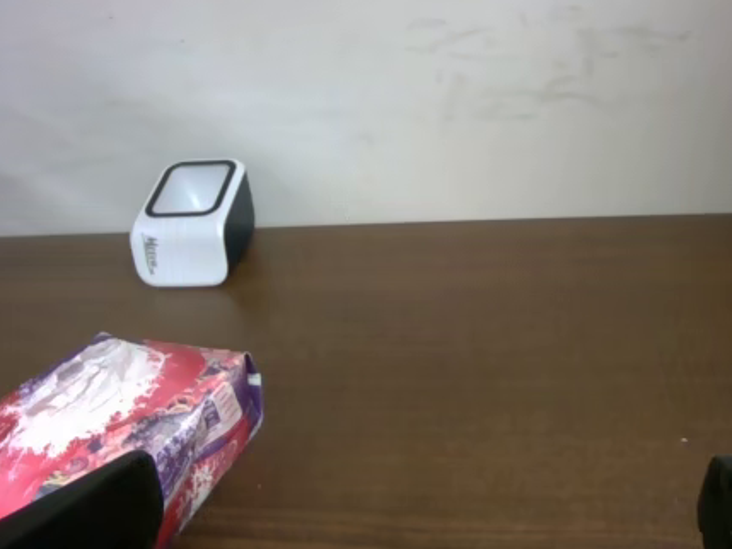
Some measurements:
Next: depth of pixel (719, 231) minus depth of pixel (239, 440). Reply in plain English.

It's 0.220 m farther away.

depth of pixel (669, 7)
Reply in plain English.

0.490 m, roughly.

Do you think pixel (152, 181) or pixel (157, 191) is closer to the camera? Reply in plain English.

Pixel (157, 191) is nearer.

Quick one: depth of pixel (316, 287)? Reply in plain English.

Pixel (316, 287) sits about 0.520 m away.

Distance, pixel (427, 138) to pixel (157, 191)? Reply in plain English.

The distance is about 0.276 m.

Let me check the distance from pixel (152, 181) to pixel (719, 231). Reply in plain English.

It's about 0.621 m.

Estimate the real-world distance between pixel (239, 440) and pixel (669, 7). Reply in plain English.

~0.523 m

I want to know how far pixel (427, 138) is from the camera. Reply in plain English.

The camera is 0.587 m from pixel (427, 138).

